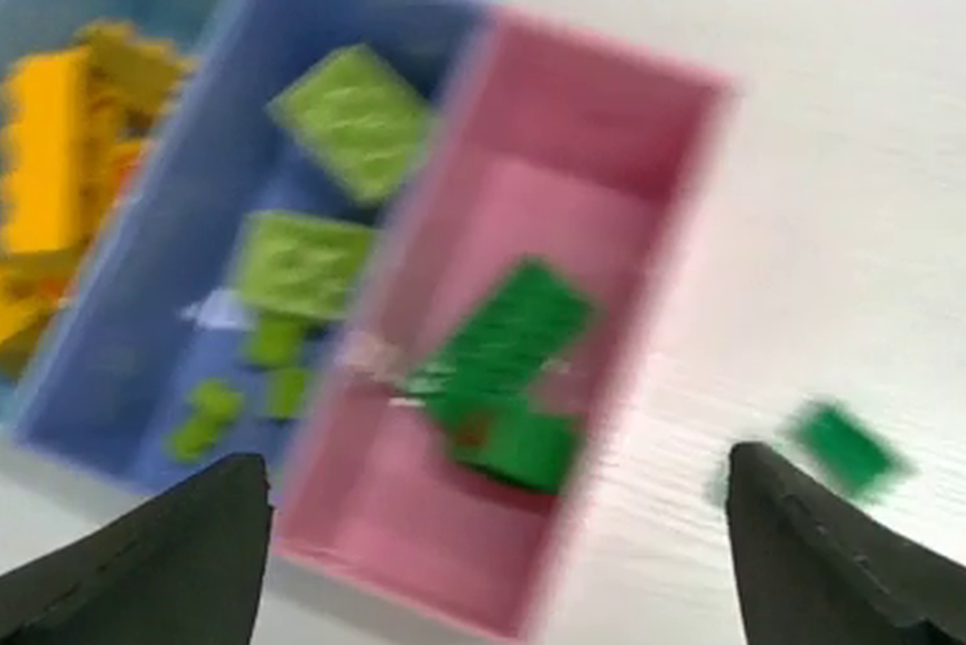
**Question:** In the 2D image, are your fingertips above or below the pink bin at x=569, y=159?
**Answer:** Below.

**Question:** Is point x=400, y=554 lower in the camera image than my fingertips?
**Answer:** Yes.

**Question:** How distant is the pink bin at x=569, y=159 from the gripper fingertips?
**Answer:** Roughly 218 millimeters.

